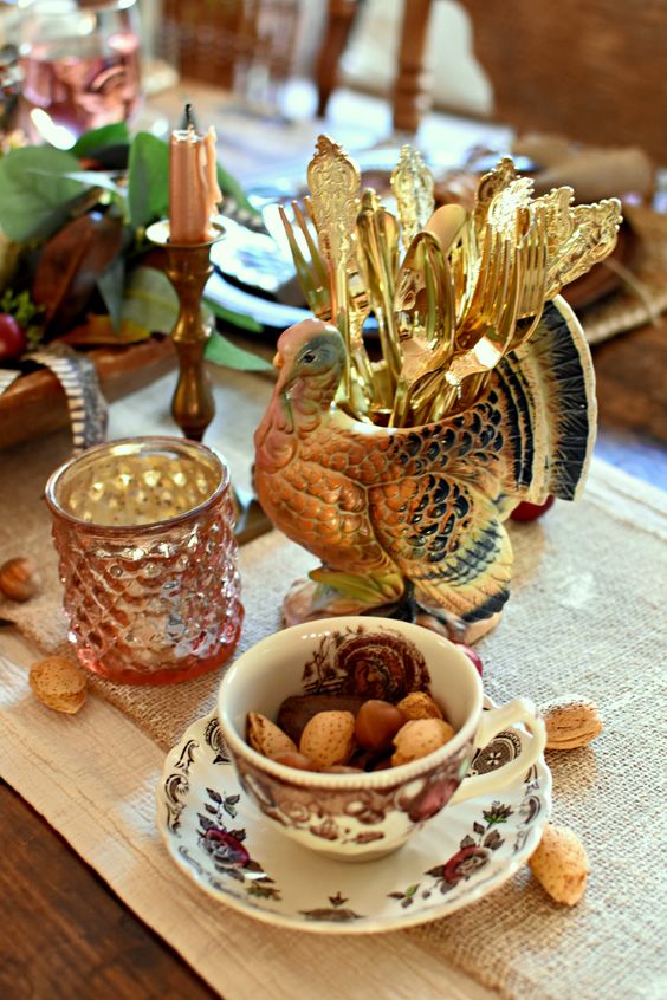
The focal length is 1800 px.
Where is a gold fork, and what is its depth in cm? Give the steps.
Location: (322, 302)
Edges: (293, 202), (374, 401)
Size in the image = √((374 − 293)² + (401 − 202)²) = 215 px
Actual size ≈ 9.4 cm
Depth = focal length × actual size ÷ size in the image = 1800 × 9.4 ÷ 215 = 78.7 cm
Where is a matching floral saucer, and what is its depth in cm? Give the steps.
Location: (328, 884)
Edges: (164, 838), (530, 852)
Size in the image = √((530 − 164)² + (852 − 838)²) = 366 px
Actual size ≈ 13.6 cm
Depth = focal length × actual size ÷ size in the image = 1800 × 13.6 ÷ 366 = 66.9 cm
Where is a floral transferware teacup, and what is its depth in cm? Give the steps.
Location: (367, 675)
Edges: (220, 718), (542, 748)
Size in the image = √((542 − 220)² + (748 − 718)²) = 323 px
Actual size ≈ 12.0 cm
Depth = focal length × actual size ÷ size in the image = 1800 × 12.0 ÷ 323 = 66.9 cm
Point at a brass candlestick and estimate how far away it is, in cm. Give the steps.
Location: (190, 357)
Edges: (164, 220), (238, 541)
Size in the image = √((238 − 164)² + (541 − 220)²) = 329 px
Actual size ≈ 15.6 cm
Depth = focal length × actual size ÷ size in the image = 1800 × 15.6 ÷ 329 = 85.3 cm
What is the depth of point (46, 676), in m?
0.763
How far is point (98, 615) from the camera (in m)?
0.763
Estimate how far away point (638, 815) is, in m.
0.710
